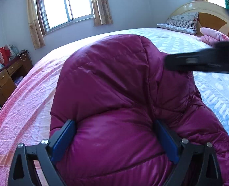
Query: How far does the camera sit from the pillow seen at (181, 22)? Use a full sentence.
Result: The distance between the lens and the pillow seen at (181, 22) is 2.7 feet.
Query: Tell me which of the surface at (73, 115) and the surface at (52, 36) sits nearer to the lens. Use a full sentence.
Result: In the comparison between the surface at (73, 115) and the surface at (52, 36), the closer to the camera is the surface at (73, 115).
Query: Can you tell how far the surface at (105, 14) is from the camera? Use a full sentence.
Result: The distance between the lens and the surface at (105, 14) is 4.5 feet.
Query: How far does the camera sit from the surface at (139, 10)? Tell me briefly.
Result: The surface at (139, 10) sits 4.7 feet from the camera.
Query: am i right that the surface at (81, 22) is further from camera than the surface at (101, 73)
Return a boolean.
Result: true
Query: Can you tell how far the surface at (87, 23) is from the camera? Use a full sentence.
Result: The estimated depth of the surface at (87, 23) from the camera is 4.7 feet.
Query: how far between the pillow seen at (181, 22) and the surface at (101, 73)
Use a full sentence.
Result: Going straight from the pillow seen at (181, 22) to the surface at (101, 73) covers 4.5 feet.
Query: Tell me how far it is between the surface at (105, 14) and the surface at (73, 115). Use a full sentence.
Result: Measured point to point, the surface at (105, 14) and the surface at (73, 115) are 6.1 feet apart.
